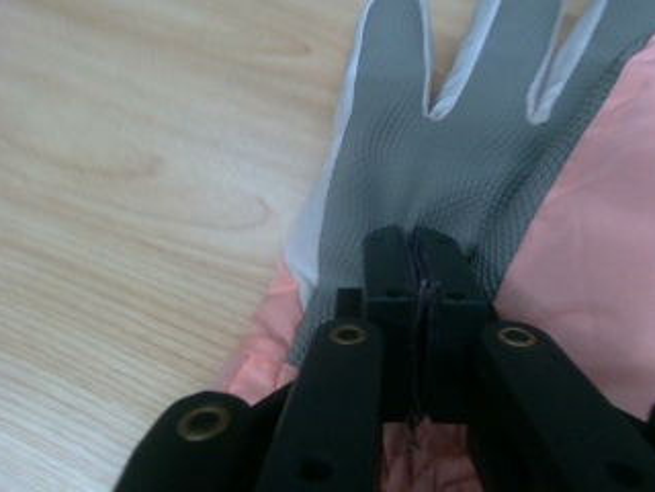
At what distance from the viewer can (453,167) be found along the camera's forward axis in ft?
0.393

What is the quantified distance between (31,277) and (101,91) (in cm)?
6.9

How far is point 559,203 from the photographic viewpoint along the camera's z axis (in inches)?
4.01

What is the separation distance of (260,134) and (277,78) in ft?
0.077

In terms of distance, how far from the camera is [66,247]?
5.68 inches

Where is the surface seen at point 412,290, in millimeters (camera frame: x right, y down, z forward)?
(15, 8, 79)

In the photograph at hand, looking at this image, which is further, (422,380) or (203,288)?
(203,288)

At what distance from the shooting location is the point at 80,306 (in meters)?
0.137

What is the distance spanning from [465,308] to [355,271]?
40mm

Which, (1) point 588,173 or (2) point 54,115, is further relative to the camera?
(2) point 54,115

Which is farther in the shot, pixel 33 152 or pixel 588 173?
pixel 33 152

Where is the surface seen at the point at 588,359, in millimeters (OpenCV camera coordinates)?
(52, 23, 85)

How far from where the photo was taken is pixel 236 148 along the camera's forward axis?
15.1 centimetres

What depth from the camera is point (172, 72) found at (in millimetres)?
165

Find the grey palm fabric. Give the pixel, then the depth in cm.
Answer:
[461,134], 12.7 cm

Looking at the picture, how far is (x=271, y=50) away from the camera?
16.4cm

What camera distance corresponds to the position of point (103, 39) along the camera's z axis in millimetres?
173

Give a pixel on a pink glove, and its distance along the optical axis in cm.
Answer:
(633, 228), 8.9 cm

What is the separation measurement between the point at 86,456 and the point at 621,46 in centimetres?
19.0
